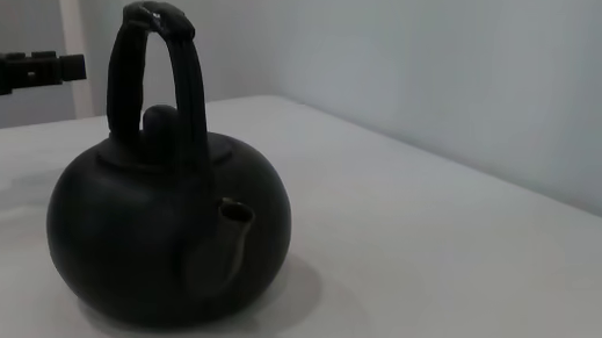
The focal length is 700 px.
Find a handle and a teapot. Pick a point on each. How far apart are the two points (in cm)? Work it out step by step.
Handle: pixel (144, 18), depth: about 36.0 cm
Teapot: pixel (169, 215), depth: about 33.6 cm
Offset across the image: about 10.2 cm
Depth offset = 36.0 - 33.6 = 2.4 cm
Straight-line distance = sqrt(offset across the image^2 + depth offset^2) = sqrt(10.2^2 + 2.4^2) = 10.5 cm
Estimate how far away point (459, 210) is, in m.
0.523
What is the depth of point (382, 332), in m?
0.370
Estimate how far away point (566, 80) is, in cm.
51.4
